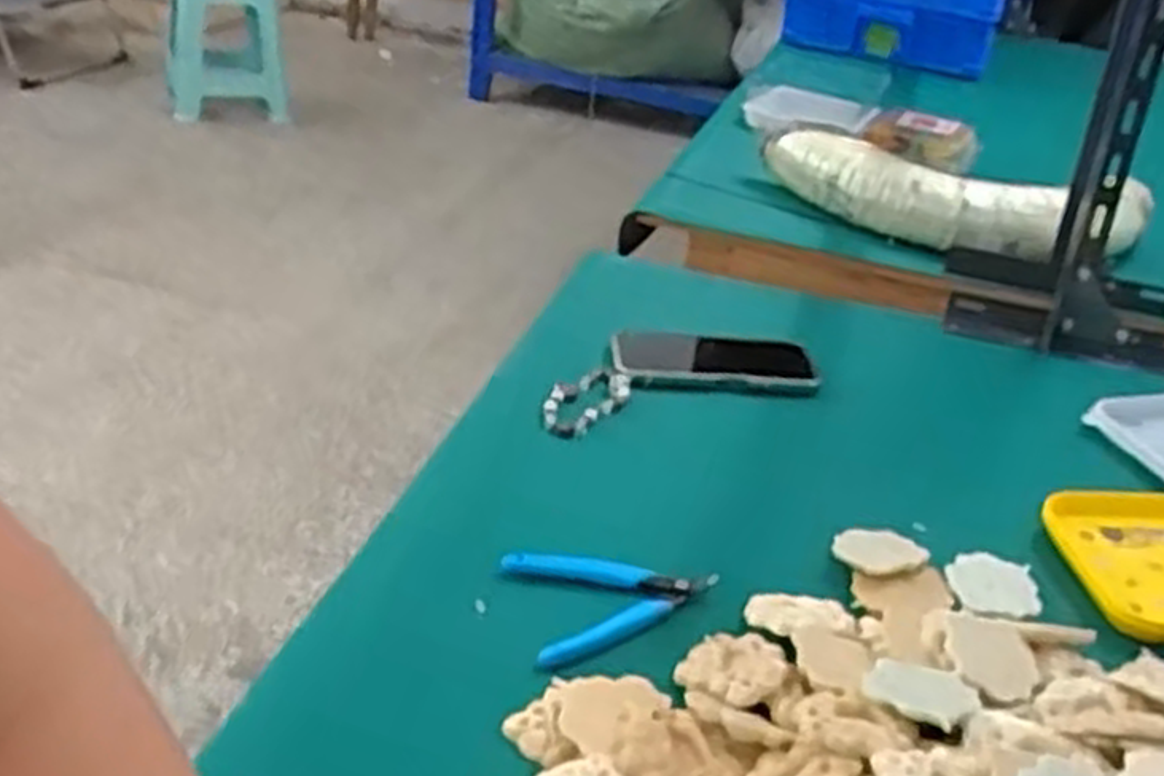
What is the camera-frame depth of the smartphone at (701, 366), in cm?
101.2
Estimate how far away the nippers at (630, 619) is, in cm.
71.1
